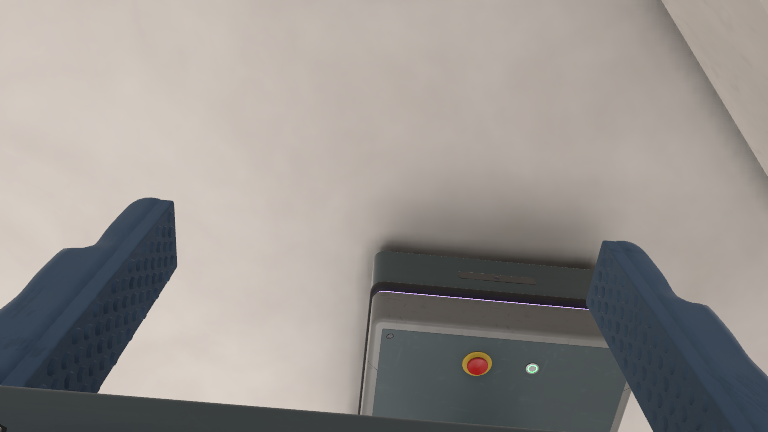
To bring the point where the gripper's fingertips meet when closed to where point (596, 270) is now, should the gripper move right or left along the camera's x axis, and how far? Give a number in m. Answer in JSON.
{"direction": "right", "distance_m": 0.056}

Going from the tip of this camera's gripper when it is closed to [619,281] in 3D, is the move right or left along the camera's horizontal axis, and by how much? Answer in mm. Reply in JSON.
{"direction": "right", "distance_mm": 55}

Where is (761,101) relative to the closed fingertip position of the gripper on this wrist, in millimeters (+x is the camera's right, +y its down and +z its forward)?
(514, -166, 674)

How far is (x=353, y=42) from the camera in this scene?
1034 mm

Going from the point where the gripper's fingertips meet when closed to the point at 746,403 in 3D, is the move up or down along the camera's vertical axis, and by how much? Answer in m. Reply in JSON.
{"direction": "down", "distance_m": 0.022}

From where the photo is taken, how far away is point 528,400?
1020 millimetres

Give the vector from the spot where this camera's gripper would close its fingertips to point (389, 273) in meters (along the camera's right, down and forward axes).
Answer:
(0.009, 0.092, 0.920)

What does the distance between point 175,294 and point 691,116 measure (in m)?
1.033

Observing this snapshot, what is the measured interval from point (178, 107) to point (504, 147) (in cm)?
58.4

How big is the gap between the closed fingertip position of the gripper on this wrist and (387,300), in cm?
85.2

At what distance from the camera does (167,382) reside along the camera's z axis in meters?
1.342

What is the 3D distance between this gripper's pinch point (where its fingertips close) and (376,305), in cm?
84.4

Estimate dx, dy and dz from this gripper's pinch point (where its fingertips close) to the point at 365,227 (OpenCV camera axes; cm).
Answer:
(-3.6, 1.2, 101.5)

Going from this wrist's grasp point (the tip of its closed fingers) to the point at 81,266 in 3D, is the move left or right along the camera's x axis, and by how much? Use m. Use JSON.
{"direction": "left", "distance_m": 0.061}

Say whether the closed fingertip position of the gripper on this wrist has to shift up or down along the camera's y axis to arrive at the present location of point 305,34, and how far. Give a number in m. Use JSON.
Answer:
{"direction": "up", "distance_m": 0.314}

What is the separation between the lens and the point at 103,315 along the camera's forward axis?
0.393ft

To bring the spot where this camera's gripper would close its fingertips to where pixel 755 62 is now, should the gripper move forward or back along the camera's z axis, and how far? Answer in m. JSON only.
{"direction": "forward", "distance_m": 0.602}

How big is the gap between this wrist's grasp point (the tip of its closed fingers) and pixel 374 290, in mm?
886

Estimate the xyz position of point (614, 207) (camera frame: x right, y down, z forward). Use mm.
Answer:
(433, -16, 1155)

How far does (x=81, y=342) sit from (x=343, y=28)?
97.3cm
